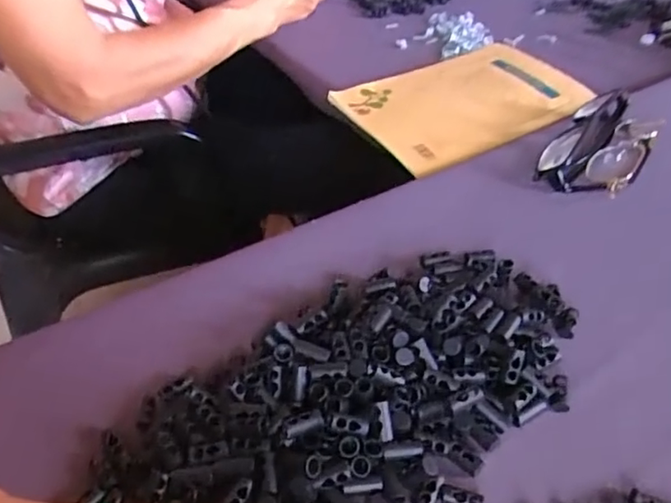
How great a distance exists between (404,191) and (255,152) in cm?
32.0

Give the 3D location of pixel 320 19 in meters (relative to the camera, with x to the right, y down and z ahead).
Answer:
(-0.018, -0.269, 0.695)

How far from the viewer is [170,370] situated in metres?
0.33

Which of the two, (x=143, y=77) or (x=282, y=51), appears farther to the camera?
(x=282, y=51)

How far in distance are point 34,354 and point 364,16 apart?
56.8 cm

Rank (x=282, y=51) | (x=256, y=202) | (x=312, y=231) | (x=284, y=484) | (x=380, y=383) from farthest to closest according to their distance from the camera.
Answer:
(x=256, y=202) > (x=282, y=51) > (x=312, y=231) > (x=380, y=383) > (x=284, y=484)

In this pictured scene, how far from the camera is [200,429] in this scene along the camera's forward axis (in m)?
0.28

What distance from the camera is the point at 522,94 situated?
56.5cm

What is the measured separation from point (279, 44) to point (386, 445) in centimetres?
51.3

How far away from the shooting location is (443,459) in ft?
0.94

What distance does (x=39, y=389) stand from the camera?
1.015 feet

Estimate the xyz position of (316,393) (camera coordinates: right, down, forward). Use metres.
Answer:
(-0.009, 0.069, 0.289)

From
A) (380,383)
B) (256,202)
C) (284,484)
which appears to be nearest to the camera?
(284,484)

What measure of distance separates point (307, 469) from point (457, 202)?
247mm

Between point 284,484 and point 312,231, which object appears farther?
point 312,231

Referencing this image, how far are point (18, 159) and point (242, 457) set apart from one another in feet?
1.30

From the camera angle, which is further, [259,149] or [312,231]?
[259,149]

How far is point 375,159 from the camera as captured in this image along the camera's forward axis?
722 mm

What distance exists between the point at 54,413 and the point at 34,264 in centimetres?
46.8

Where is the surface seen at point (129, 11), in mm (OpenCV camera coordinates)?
(-210, -246, 612)

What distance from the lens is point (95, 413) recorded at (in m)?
0.30

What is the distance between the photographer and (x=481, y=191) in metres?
0.45

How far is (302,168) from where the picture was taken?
2.381 ft
